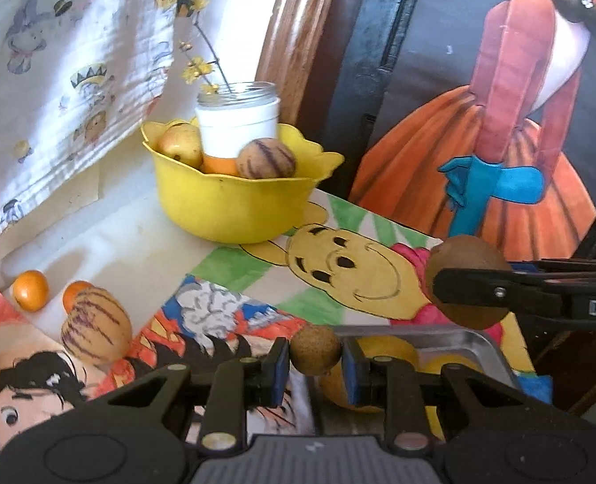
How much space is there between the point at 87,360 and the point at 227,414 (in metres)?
0.166

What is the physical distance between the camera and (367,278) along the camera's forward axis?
364 millimetres

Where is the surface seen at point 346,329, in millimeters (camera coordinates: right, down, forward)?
(40, 73, 265)

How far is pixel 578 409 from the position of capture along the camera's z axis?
1.630 feet

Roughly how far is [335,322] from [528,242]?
2.081 feet

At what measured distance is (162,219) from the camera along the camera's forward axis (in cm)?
35.7

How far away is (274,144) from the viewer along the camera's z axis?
27.2 cm

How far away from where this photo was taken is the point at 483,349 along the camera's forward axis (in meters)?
0.268

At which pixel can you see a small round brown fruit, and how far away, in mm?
(314, 350), 132 mm

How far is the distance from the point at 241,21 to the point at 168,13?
172 mm

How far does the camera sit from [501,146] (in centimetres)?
57.3

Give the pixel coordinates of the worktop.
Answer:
(91, 243)

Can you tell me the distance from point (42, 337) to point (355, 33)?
679mm

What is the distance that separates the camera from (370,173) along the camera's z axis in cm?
68.5

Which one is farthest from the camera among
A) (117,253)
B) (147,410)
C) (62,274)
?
(117,253)

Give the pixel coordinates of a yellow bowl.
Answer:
(232, 207)

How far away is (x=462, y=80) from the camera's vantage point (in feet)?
1.758

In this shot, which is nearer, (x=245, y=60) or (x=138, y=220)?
(x=138, y=220)

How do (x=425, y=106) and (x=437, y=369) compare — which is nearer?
(x=437, y=369)

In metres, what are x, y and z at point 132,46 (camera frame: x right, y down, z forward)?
(-0.156, -0.186, 0.239)
